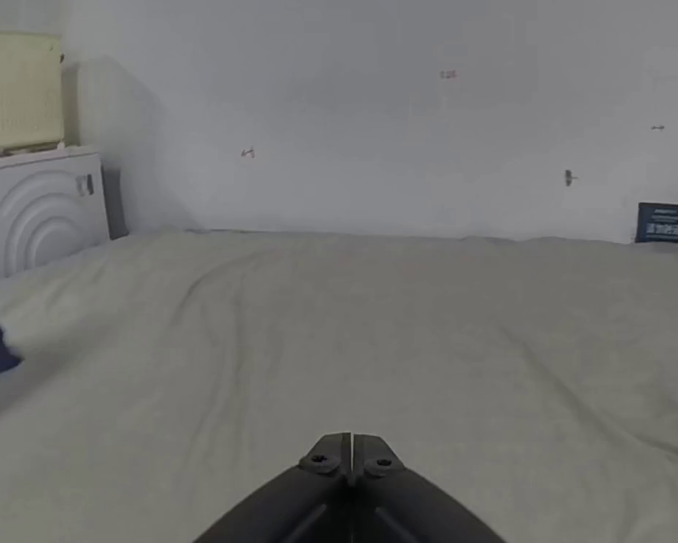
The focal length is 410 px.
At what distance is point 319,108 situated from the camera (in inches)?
46.35

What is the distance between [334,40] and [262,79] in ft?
0.87

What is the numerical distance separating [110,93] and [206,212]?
0.68 m

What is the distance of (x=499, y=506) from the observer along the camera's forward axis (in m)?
0.28

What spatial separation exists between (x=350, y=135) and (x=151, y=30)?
35.19 inches

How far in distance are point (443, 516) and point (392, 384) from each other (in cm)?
38.7

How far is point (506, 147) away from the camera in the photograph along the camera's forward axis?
1044 millimetres

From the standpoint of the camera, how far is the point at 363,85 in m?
1.12

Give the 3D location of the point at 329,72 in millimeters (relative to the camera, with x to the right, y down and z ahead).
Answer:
(-32, -587, 1134)

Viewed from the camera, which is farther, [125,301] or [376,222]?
[376,222]

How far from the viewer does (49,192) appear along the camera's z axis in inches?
45.36

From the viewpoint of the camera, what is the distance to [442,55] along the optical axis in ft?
3.35

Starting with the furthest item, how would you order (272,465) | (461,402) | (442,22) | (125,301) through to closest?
(442,22), (125,301), (461,402), (272,465)

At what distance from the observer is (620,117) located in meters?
0.91

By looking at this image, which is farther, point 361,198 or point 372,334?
point 361,198

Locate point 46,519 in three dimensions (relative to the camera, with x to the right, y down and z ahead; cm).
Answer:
(-25.0, 21.3, 25.5)

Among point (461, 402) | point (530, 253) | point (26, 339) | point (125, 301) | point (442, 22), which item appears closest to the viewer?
point (461, 402)

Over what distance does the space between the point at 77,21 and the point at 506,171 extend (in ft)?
6.06

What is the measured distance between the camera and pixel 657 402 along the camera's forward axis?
343 mm

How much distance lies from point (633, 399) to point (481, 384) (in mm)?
173

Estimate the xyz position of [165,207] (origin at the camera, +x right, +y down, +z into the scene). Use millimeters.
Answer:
(-659, -237, 1470)

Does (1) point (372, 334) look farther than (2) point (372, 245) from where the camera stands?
No

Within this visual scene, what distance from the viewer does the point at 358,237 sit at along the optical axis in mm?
1161
